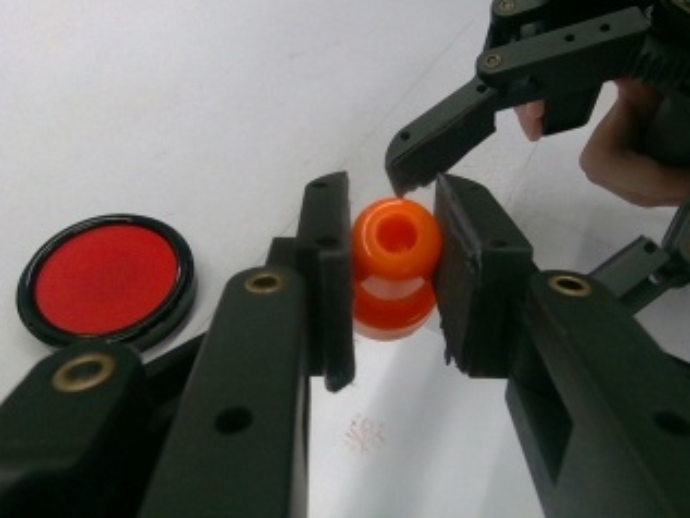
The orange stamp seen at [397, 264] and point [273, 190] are 16 cm apart.
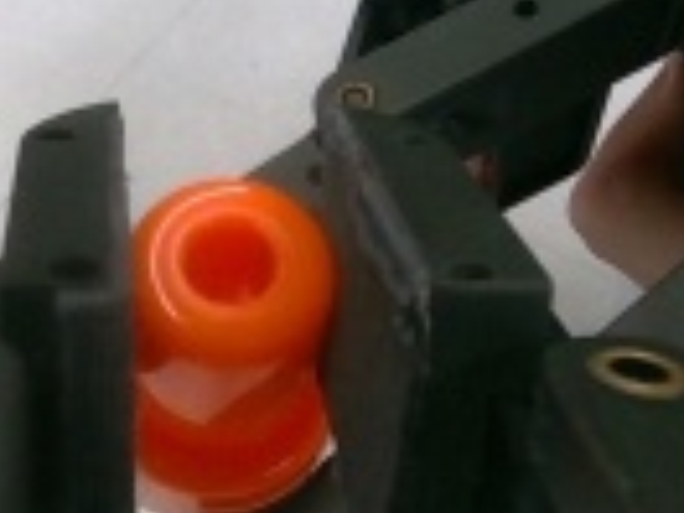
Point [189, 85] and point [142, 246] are 19 cm apart.
